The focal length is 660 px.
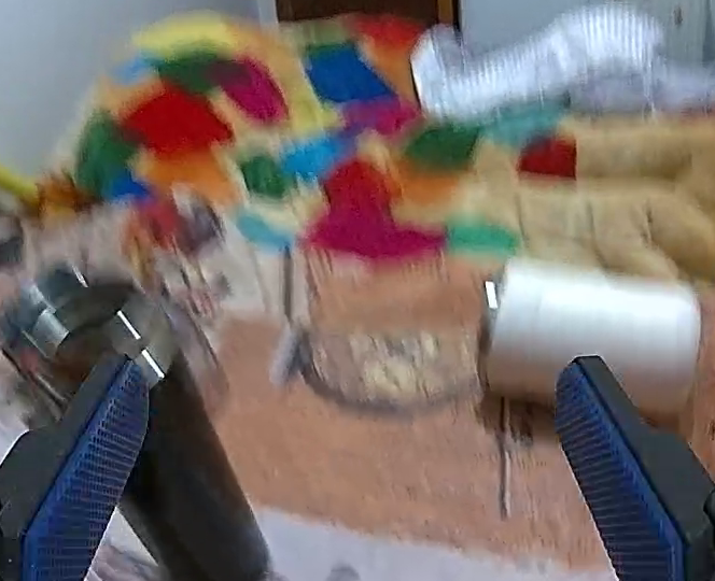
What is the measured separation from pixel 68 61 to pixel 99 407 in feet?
6.67

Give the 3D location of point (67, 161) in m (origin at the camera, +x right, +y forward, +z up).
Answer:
(-0.477, 1.005, 0.201)

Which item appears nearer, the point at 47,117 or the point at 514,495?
the point at 514,495

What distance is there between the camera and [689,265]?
0.67 metres

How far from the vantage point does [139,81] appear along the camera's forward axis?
98.5 cm

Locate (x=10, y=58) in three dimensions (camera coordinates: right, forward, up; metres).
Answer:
(-0.958, 1.568, 0.610)

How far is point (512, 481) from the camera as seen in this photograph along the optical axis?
403 millimetres

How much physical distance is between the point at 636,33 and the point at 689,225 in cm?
54.0

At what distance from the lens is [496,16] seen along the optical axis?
2.11 m

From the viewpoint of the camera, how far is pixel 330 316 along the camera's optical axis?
0.68 m

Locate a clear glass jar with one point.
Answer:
[378, 359]

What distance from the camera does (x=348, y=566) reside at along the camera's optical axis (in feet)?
1.22

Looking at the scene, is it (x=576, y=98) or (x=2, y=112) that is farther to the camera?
(x=2, y=112)

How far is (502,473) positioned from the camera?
409 millimetres

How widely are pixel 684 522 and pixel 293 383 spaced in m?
0.43

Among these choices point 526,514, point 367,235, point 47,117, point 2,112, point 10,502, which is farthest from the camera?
point 47,117

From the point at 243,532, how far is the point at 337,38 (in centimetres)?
107.3

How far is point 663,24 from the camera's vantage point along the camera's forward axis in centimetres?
164.4
